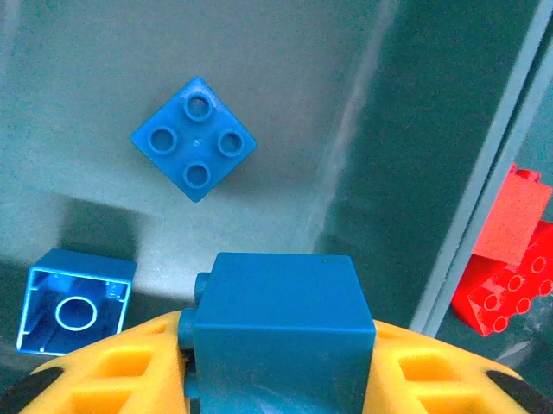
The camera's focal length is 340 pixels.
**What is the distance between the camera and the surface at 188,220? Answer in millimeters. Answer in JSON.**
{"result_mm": 144}

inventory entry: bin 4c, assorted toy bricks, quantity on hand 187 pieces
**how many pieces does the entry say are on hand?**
187 pieces

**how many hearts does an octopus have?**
an octopus has three hearts.

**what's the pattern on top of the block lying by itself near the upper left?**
it has four round studs with hollow centers, laid out two by two.

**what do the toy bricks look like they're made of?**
they look like they're made of hard, shiny plastic.

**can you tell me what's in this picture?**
a gripper with yellow fingers is holding a blue toy brick over a bin with two more blue bricks in it, and some red bricks sit past the divider on the right.

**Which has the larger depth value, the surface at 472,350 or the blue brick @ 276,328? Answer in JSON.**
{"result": "surface at 472,350"}

